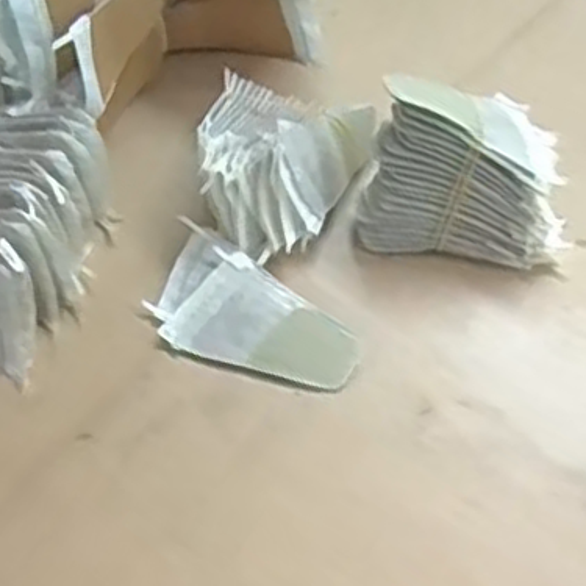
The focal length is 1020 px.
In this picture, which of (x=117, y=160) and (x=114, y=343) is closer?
(x=114, y=343)

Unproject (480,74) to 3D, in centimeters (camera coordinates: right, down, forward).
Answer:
(11.9, -14.0, 65.2)

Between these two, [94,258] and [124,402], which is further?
[94,258]

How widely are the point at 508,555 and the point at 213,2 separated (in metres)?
0.37

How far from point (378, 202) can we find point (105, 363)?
168 millimetres

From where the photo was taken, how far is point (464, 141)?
1.699 ft

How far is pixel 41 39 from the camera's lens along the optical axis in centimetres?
54.9

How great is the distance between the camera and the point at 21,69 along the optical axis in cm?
57.0

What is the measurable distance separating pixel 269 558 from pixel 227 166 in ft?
0.65

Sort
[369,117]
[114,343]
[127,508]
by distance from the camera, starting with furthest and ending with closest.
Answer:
[369,117] → [114,343] → [127,508]

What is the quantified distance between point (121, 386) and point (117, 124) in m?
0.19

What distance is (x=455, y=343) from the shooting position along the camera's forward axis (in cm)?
53.1

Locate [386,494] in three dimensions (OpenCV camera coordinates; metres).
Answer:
(0.043, 0.093, 0.482)

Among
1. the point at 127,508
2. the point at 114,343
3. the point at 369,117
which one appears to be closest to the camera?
the point at 127,508

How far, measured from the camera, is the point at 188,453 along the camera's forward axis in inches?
19.36

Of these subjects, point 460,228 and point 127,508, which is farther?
point 460,228

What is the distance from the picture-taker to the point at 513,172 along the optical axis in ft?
1.73

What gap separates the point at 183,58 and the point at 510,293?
264 millimetres

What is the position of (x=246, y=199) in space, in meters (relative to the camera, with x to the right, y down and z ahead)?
(-0.025, -0.050, 0.543)

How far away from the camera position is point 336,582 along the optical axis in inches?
18.04

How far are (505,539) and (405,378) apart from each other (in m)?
0.09

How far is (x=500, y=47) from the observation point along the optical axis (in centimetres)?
66.8

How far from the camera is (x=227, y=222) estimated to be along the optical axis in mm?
548
